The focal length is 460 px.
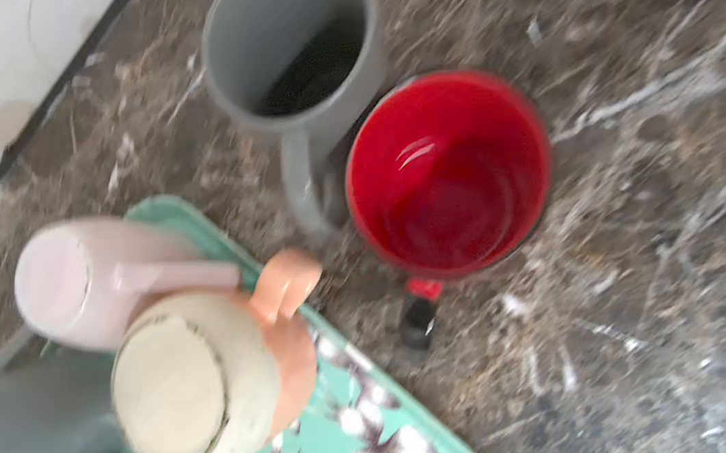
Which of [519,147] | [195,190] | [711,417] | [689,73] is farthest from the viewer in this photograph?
[195,190]

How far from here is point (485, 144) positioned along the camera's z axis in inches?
10.70

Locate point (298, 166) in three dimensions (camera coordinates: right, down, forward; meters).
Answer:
(-0.030, -0.025, 0.207)

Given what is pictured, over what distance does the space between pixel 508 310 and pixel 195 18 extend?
297 millimetres

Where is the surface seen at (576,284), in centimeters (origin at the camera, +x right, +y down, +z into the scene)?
(11.4, 3.1, 27.4)

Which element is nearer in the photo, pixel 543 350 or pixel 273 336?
pixel 273 336

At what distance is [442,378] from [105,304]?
0.639ft

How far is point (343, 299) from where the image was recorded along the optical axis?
0.30 metres

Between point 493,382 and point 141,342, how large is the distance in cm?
19.5

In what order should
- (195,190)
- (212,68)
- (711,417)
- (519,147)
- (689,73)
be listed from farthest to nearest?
(195,190), (689,73), (711,417), (519,147), (212,68)

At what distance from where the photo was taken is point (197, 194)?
32.7cm

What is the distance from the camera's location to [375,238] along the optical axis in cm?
21.2

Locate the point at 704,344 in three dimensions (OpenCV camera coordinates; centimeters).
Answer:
(16.8, 5.7, 26.0)

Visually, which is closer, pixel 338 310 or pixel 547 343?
pixel 547 343

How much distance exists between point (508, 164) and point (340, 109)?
10.9 centimetres

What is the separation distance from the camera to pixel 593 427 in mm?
262

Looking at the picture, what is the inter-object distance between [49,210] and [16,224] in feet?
0.12

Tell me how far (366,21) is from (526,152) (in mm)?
91

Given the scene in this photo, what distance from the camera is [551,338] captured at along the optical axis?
27.2 centimetres

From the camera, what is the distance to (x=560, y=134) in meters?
0.29

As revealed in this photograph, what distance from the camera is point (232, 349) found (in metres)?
0.20

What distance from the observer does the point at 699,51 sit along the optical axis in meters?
0.28

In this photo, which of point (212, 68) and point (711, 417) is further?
point (711, 417)
